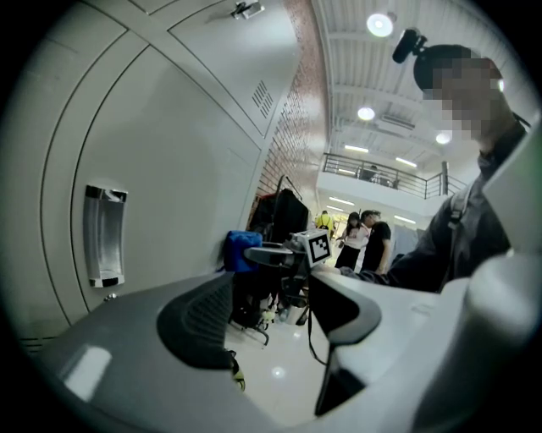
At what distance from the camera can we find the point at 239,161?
0.734 ft

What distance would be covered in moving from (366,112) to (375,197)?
2.915 metres

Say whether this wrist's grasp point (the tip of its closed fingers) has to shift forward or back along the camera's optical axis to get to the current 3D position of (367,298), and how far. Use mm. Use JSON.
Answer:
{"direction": "back", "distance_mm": 65}

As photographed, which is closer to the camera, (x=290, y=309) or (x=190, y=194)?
(x=190, y=194)

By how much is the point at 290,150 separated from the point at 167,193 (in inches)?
68.30

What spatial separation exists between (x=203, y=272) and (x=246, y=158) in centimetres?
23.4

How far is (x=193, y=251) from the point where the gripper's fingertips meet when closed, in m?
0.151

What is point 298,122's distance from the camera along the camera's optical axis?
1.562 m

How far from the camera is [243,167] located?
0.240m

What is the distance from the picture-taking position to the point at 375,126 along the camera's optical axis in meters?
3.413

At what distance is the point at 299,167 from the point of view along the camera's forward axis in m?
2.137

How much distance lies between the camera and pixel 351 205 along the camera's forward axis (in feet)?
14.953

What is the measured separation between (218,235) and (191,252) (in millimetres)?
58

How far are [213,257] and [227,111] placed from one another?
25.7 cm

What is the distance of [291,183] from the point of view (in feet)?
3.956

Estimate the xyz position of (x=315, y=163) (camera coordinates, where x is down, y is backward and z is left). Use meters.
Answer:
(-1.461, -3.398, -1.196)

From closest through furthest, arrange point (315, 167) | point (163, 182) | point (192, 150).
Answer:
point (163, 182) → point (192, 150) → point (315, 167)

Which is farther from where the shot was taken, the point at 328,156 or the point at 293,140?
the point at 328,156

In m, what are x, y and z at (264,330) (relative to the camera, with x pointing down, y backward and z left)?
(1.201, -1.056, 0.091)

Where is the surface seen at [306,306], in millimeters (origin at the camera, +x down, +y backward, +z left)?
(1128, -1343, -401)

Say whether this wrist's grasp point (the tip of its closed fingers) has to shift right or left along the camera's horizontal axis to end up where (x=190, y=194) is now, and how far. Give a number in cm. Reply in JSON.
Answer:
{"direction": "left", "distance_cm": 12.0}

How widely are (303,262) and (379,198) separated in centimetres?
508.5

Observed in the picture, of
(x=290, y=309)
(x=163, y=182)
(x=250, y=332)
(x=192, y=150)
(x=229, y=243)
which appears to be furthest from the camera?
(x=290, y=309)

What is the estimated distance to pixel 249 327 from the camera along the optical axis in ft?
2.861

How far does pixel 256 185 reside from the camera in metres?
0.301

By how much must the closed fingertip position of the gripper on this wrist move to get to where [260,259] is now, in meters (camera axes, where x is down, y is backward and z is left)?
(0.033, -0.129, 0.033)

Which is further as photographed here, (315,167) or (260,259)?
(315,167)
